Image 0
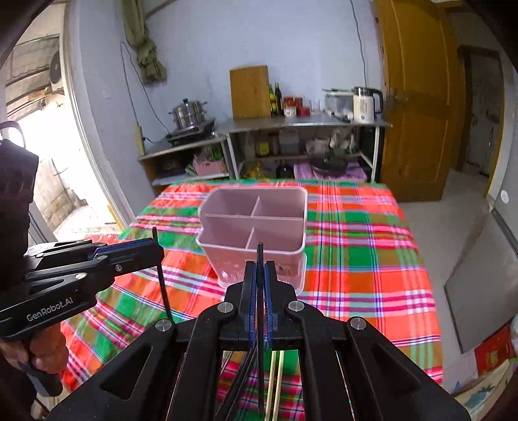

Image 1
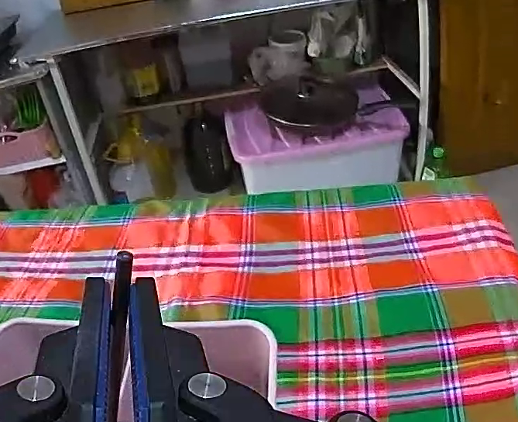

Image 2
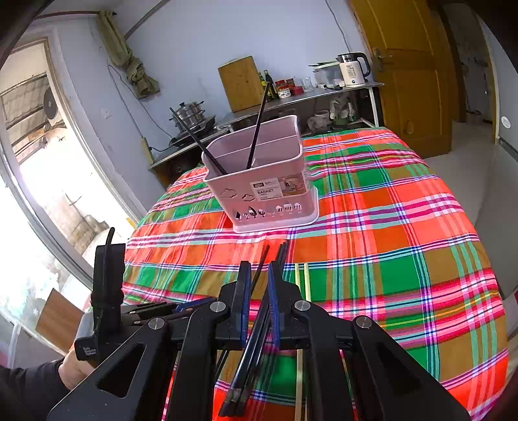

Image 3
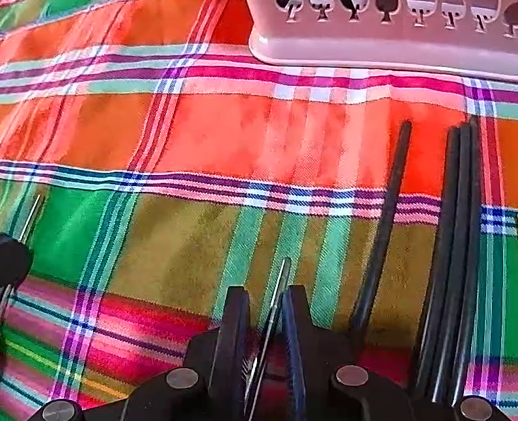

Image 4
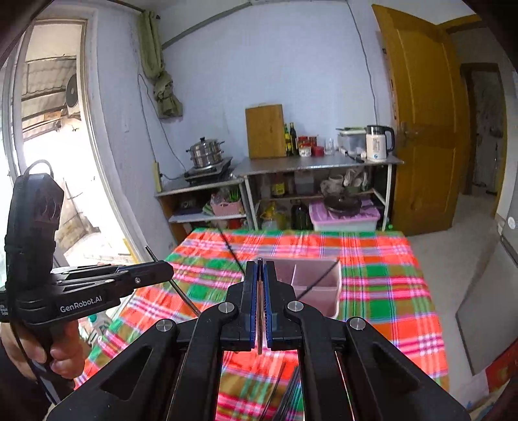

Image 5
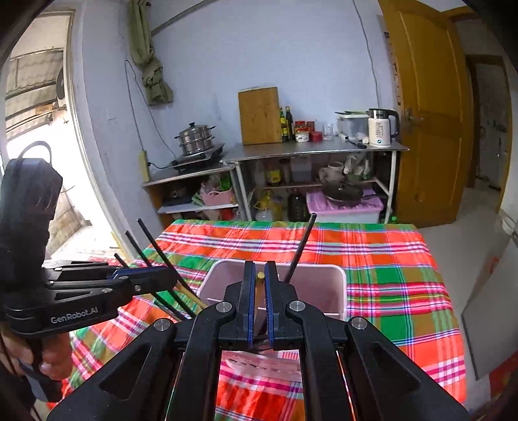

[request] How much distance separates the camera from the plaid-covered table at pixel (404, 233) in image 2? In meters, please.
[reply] 0.20
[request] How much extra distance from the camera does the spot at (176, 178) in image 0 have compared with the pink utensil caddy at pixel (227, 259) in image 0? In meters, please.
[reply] 1.18
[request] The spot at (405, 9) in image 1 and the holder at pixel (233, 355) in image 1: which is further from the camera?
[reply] spot at (405, 9) in image 1
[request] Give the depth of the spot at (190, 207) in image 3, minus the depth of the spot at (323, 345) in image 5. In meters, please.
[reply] 0.10
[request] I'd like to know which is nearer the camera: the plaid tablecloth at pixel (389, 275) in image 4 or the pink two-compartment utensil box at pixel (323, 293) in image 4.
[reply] pink two-compartment utensil box
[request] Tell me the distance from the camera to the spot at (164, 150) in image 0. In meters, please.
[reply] 1.28
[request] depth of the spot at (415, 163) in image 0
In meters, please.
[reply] 1.21
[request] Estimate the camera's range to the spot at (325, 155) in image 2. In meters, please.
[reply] 0.41
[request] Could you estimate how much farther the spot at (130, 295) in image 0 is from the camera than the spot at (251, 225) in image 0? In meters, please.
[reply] 0.04
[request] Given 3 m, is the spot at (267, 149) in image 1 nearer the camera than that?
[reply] yes
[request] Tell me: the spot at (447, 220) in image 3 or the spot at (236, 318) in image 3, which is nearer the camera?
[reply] spot at (236, 318) in image 3
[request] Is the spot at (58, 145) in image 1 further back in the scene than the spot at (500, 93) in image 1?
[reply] no
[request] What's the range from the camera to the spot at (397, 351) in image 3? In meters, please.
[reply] 0.11
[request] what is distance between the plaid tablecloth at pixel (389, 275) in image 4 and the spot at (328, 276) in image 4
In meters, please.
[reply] 0.20
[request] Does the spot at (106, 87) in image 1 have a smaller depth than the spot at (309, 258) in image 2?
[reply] no
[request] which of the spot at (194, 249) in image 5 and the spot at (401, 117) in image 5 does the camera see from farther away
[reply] spot at (401, 117) in image 5
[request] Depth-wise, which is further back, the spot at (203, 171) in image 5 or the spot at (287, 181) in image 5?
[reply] spot at (287, 181) in image 5
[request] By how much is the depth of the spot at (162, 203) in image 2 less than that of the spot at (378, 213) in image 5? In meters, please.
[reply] 0.60
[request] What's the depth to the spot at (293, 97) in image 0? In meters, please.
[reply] 1.36
